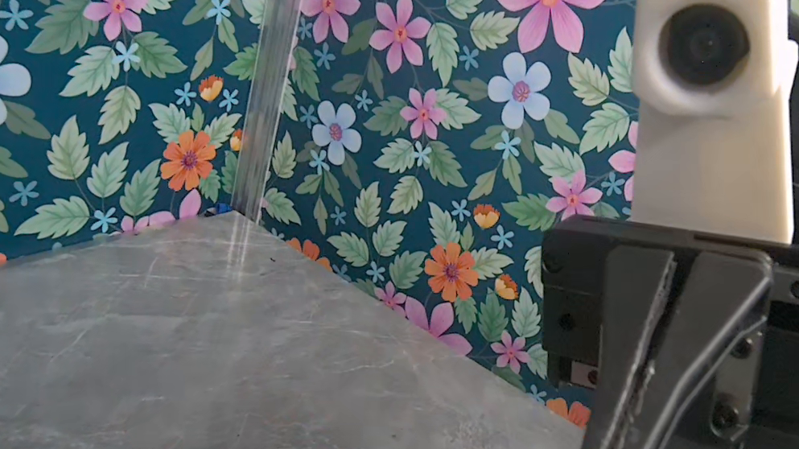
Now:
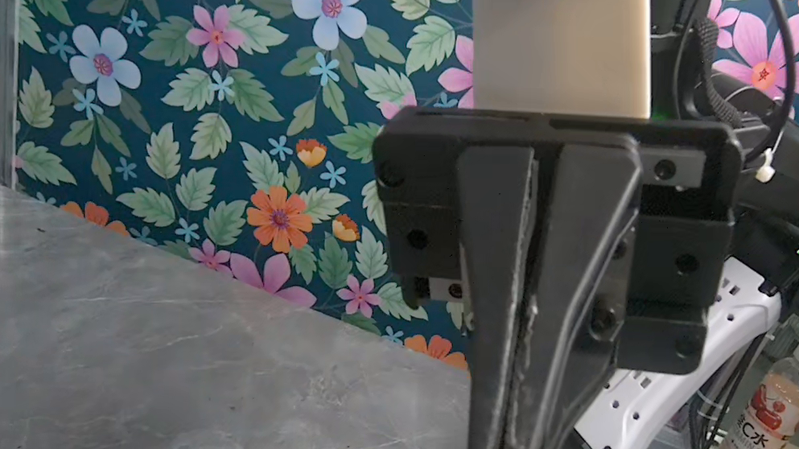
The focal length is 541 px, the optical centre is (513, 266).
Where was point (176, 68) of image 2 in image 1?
[388, 138]
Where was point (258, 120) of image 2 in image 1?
[446, 184]
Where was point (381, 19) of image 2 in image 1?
[563, 104]
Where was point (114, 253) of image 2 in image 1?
[320, 285]
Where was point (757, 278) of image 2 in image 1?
out of view
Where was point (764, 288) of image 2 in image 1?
out of view
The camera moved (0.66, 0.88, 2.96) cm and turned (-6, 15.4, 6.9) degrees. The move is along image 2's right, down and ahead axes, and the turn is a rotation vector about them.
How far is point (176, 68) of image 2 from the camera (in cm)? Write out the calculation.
In image 1: (388, 138)
Lens distortion: small, but non-square pixels can throw off triangulation
Estimated depth ≈ 66.4 cm
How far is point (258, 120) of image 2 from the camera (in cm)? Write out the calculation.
In image 1: (446, 184)
Lens distortion: small, but non-square pixels can throw off triangulation
Estimated depth ≈ 68.3 cm
